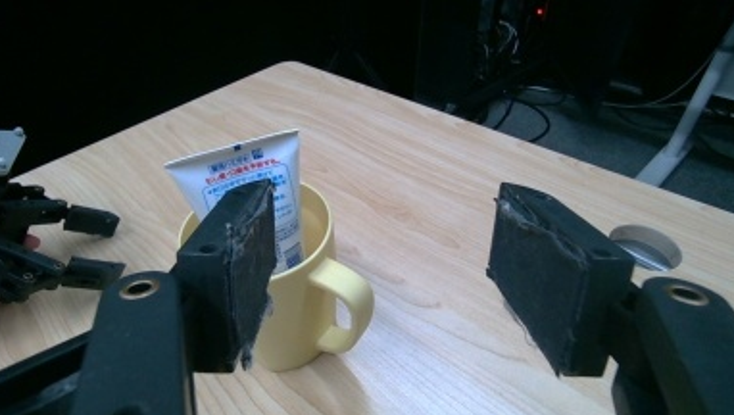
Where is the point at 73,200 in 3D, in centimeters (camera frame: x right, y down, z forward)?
(-30.4, -0.7, 41.9)

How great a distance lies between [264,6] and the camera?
46.31 inches

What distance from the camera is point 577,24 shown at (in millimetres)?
1554

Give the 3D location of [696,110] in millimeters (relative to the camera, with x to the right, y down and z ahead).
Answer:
(1010, -299, 1306)

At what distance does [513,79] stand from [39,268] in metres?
1.803

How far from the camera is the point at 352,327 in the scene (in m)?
0.225

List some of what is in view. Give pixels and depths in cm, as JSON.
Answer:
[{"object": "tube", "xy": [243, 171], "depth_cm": 19.6}, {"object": "mug", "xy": [298, 304], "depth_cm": 22.4}]

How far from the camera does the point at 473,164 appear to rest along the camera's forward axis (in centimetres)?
43.1

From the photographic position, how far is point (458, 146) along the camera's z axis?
45.7cm

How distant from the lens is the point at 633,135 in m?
1.588

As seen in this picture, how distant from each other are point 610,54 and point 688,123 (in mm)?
327

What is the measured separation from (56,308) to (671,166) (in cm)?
164.3

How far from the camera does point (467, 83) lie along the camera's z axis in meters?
1.583

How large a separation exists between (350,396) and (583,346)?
0.691 ft

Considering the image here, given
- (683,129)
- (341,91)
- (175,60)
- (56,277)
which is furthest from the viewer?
(683,129)

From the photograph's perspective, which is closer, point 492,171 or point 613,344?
point 613,344

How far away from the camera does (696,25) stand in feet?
4.984

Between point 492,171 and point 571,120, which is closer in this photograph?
point 492,171
